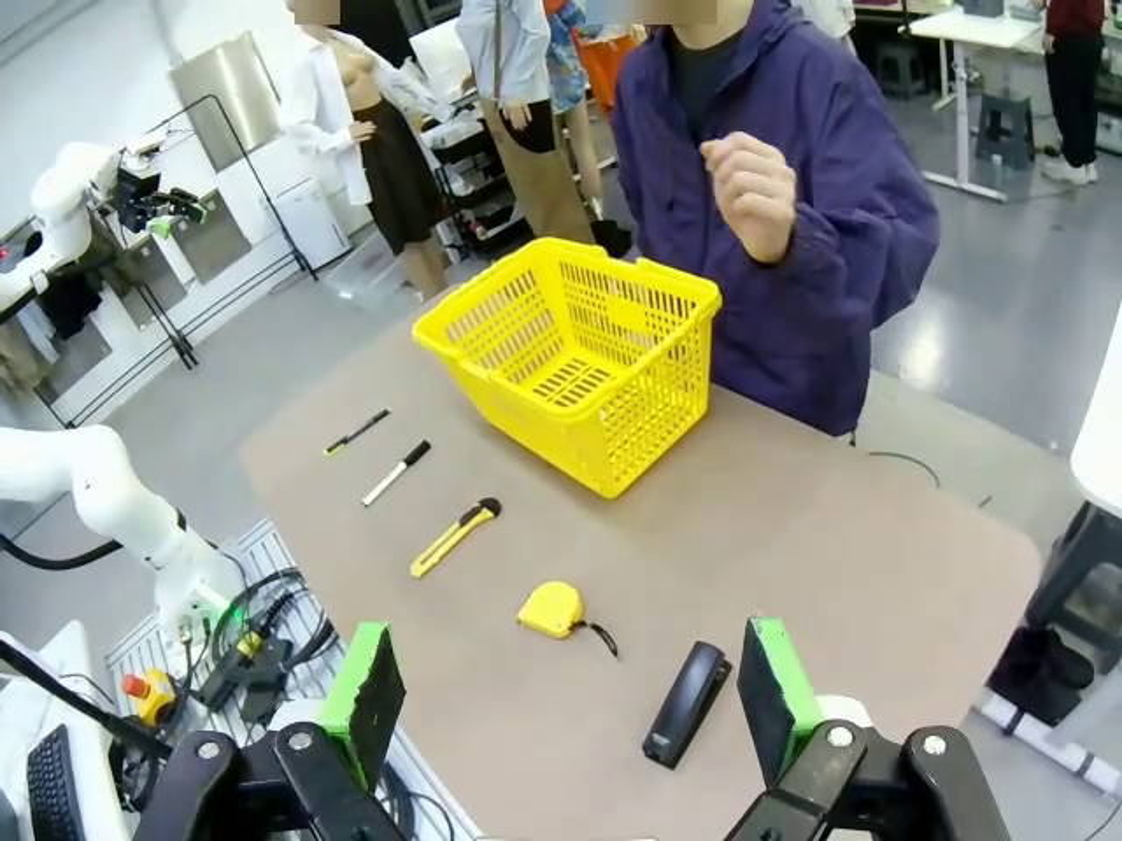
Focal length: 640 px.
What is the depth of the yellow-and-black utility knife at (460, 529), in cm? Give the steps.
Actual size ≈ 14.2 cm
Opposite edges: (410, 570), (497, 501)
Size in the image = √((497 − 410)² + (570 − 501)²) = 111 px
Distance = focal length × actual size / size in the image = 640 × 14.2 / 111 = 81.9 cm
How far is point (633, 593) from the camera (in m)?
0.677
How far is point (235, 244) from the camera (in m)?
3.915
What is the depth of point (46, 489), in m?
0.769
